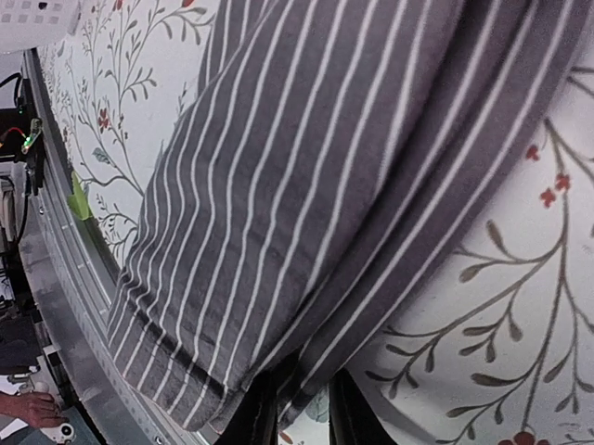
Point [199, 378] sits 11.3cm from the camera.
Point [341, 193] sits 7.8cm from the camera.
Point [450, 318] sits 7.1cm from the camera.
